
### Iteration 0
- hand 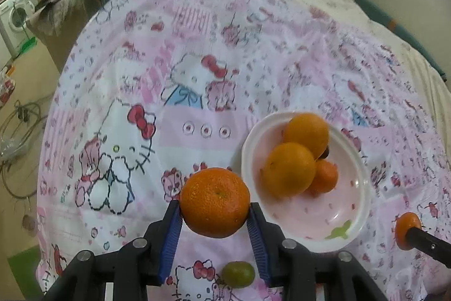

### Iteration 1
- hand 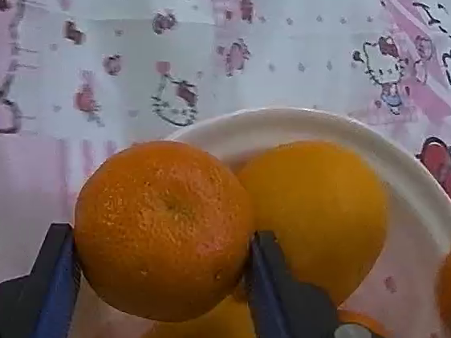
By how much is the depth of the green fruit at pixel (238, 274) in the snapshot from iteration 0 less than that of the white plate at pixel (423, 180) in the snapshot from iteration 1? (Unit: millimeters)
38
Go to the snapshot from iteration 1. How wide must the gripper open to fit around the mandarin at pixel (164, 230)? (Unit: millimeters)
41
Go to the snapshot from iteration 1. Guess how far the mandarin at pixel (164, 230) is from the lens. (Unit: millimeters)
103
